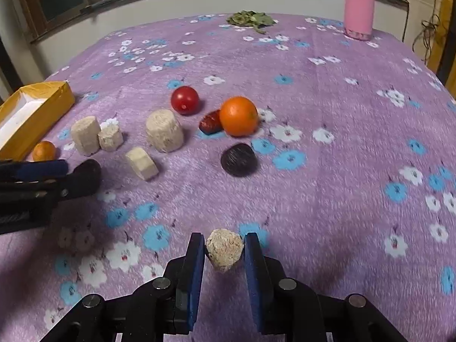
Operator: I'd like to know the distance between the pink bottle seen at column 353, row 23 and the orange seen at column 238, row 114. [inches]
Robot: approximately 16.3 in
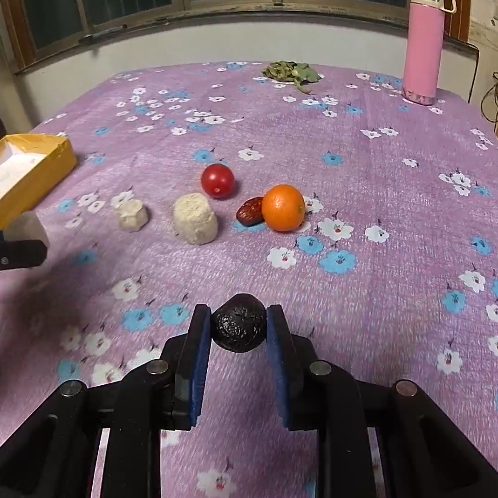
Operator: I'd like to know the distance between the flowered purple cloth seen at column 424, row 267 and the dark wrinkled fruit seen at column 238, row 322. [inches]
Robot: approximately 6.3 in
